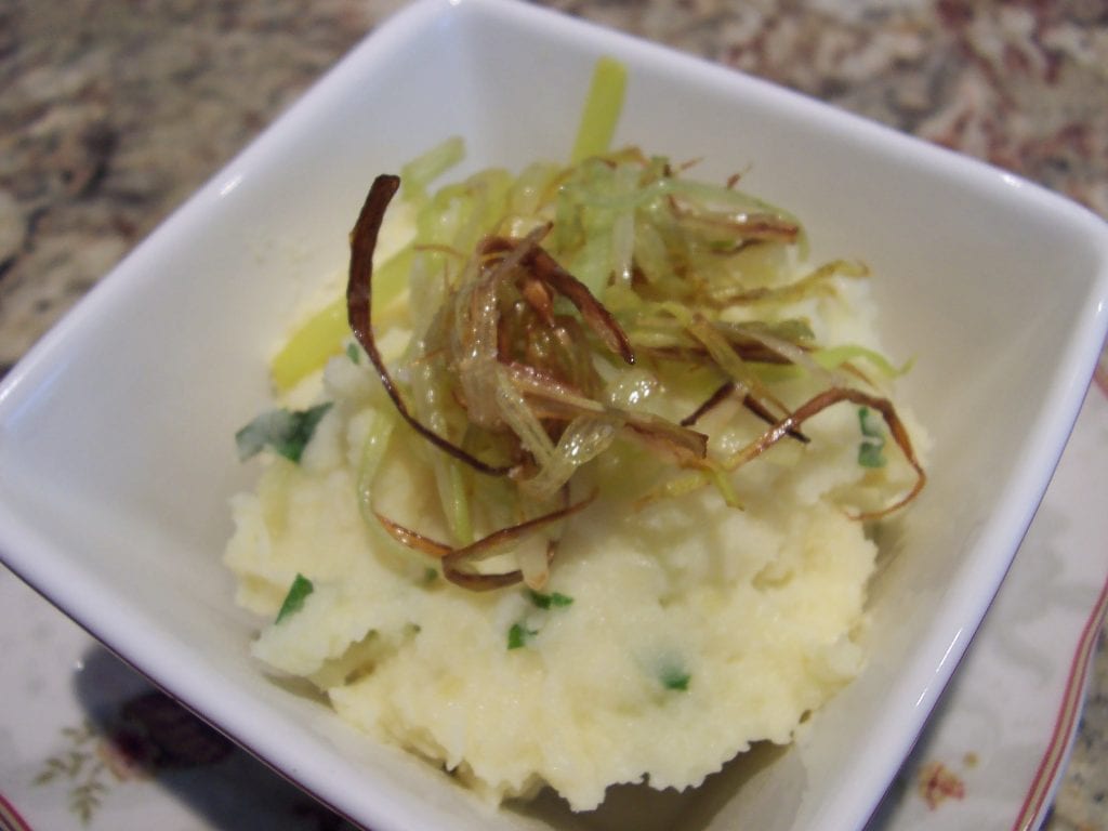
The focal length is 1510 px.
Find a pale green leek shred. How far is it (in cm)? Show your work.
Location: (601, 109)
Endpoints: (585, 158), (616, 60)
Size in the image = sqrt((616 - 585)^2 + (158 - 60)^2) = 103 px
Actual size: about 1.5 cm
Distance = focal length * actual size / size in the image = 1510 * 1.5 / 103 = 22.0 cm
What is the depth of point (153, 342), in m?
0.193
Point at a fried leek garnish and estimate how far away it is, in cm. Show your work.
Location: (598, 346)
Endpoints: (372, 364), (891, 364)
Size in the image = 891 - 372 = 519 px
Actual size: about 6.2 cm
Distance = focal length * actual size / size in the image = 1510 * 6.2 / 519 = 18.0 cm
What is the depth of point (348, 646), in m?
0.175
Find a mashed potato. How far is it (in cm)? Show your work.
Location: (607, 606)
Endpoints: (247, 606), (873, 562)
Size in the image = sqrt((873 - 247)^2 + (606 - 562)^2) = 628 px
Actual size: about 7.3 cm
Distance = focal length * actual size / size in the image = 1510 * 7.3 / 628 = 17.6 cm
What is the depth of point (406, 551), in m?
0.175
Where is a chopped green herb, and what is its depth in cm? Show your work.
Location: (280, 432)
Endpoints: (237, 447), (330, 407)
Size in the image = sqrt((330 - 237)^2 + (447 - 407)^2) = 101 px
Actual size: about 1.3 cm
Distance = focal length * actual size / size in the image = 1510 * 1.3 / 101 = 19.4 cm
